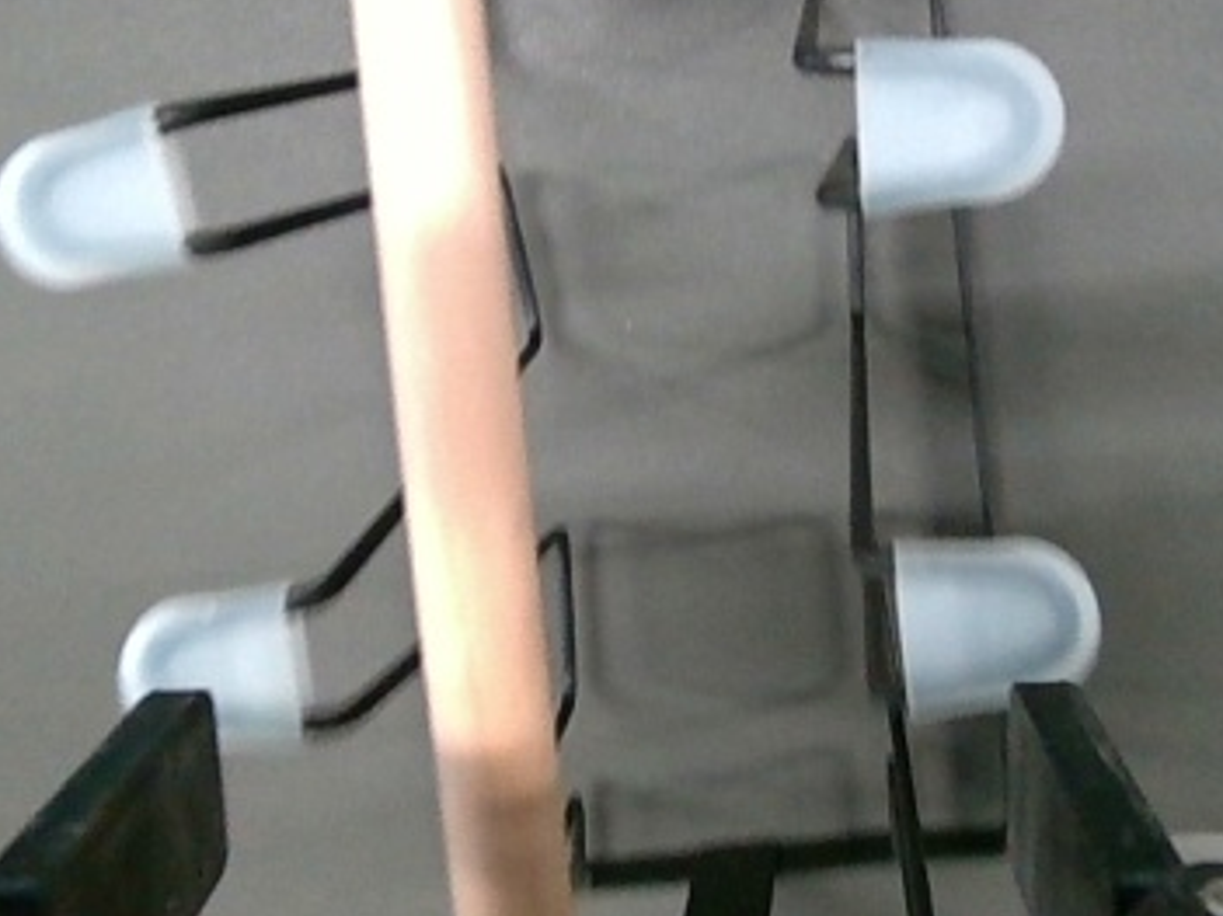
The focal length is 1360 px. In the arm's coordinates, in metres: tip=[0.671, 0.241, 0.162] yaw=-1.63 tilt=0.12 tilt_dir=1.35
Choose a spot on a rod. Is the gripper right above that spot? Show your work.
Rod: pixel (451, 426)
Going straight down, the gripper lands at: (741, 478)
Offset right in the image ≈ -0.014 m
Offset up in the image ≈ 0.046 m
Image right, in the arm's axes = (cos(yaw), sin(yaw)) = (cos(-1.63), sin(-1.63)) = (-0.059, -0.998)
Image up, in the arm's axes = (-sin(yaw), cos(yaw)) = (0.998, -0.059)
Move = offset right * image right + offset up * image up = -0.014 * (-0.059, -0.998) + 0.046 * (0.998, -0.059) = (0.047, 0.011) m
New position = tip + move = (0.671, 0.241) + (0.047, 0.011) = (0.718, 0.252) m
Distance to move = sqrt(0.047^2 + 0.011^2) = 0.048 m
Lined up (within 0.02 m)? 0.048 >= 0.02, so no
